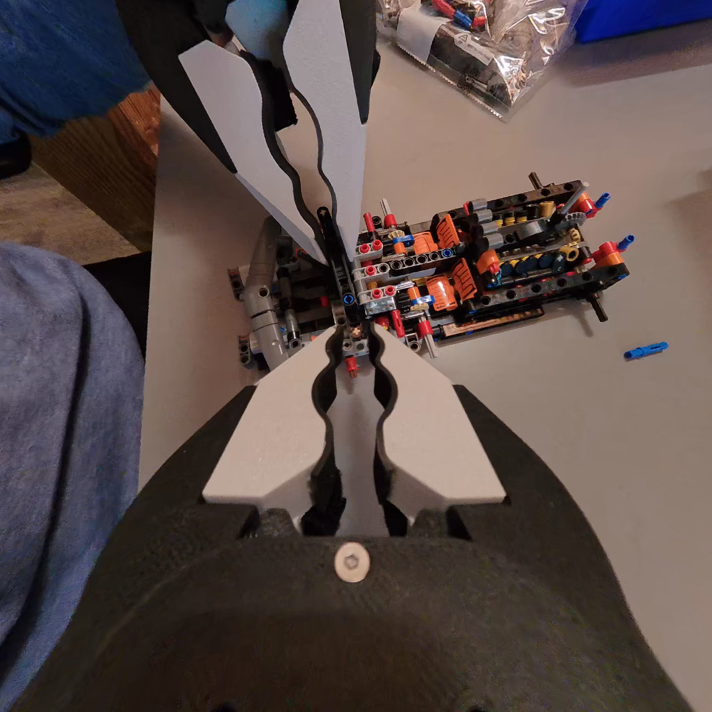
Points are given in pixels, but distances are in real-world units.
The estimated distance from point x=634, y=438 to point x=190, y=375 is 28.6 cm.
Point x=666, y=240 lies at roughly 21.4 cm from the camera.
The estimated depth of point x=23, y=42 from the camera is 18.8 cm.
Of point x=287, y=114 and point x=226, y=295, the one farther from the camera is point x=226, y=295.
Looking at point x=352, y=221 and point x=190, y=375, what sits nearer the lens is point x=352, y=221.
